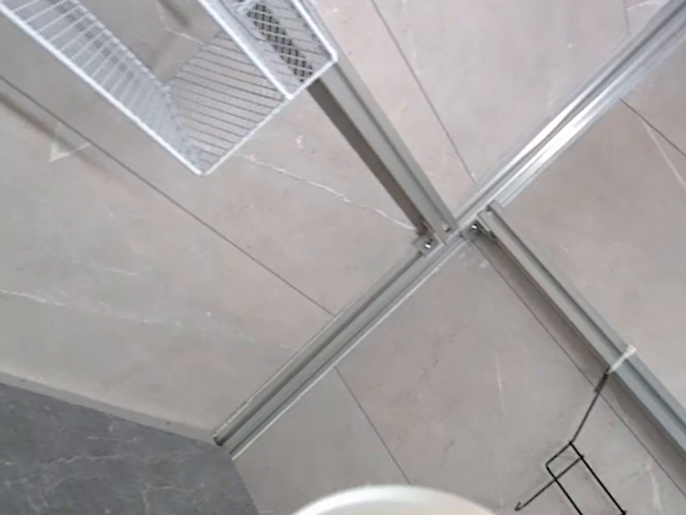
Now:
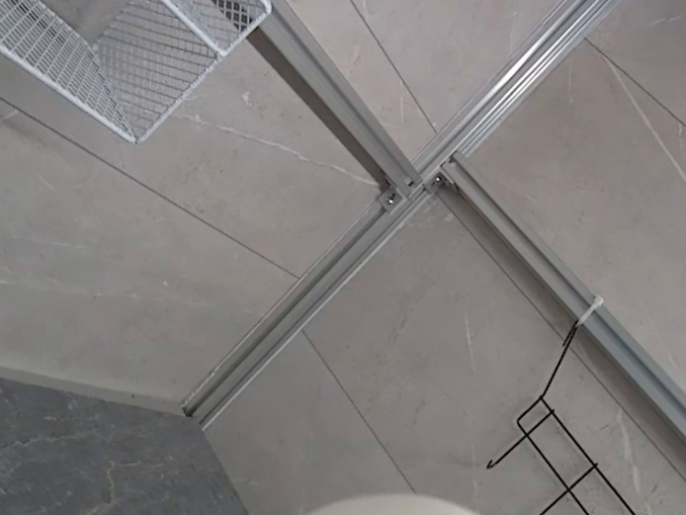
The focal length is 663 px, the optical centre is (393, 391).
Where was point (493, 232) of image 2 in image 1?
[527, 280]
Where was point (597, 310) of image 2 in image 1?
[629, 359]
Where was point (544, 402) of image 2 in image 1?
[573, 448]
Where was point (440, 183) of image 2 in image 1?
[476, 230]
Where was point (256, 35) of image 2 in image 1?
[317, 82]
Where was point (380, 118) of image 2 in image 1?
[422, 166]
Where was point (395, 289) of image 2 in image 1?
[428, 330]
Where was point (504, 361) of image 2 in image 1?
[534, 405]
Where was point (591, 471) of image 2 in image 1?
out of view
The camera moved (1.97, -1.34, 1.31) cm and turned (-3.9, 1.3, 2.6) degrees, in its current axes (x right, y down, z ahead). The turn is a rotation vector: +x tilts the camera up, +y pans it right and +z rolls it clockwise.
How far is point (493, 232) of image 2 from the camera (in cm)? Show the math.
Match in image 1: (527, 280)
Lens distortion: small, but non-square pixels can throw off triangulation
Depth by eye ~ 83.0 cm
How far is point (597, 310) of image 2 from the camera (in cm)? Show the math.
Match in image 1: (629, 359)
Lens distortion: small
Without the rotation = (629, 359) rotated by (3.9, -1.3, -2.6) degrees = (611, 304)
Parallax in x = 611 - 597 = 14 px
Pixels from centre = 611 - 393 = 218 px
Depth = (focal length * move right - pixels from centre * move ahead) / parallax = (663 * 1.97 - 218 * 1.31) / 14 = (1306.11 - 285.58) / 14 = 1020.53 / 14 = 72.9 cm
